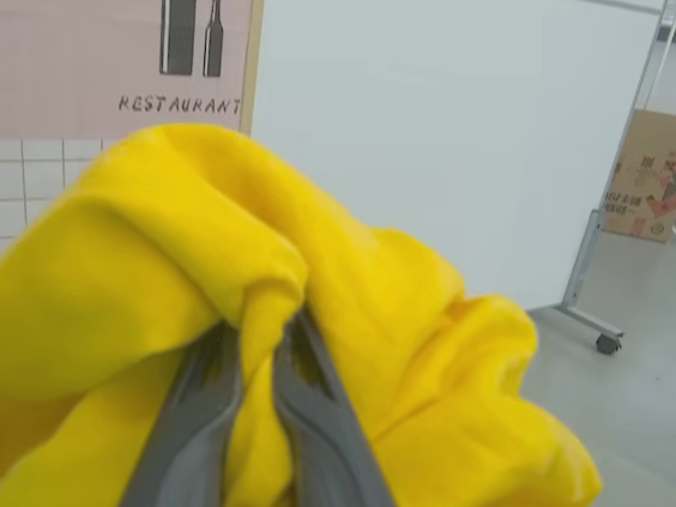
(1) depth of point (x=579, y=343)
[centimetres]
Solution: 183.3
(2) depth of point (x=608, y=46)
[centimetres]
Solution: 144.3
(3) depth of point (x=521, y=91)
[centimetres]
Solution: 133.3
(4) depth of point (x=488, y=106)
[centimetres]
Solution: 129.0
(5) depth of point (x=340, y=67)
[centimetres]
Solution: 103.5
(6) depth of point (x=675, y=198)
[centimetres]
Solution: 276.7
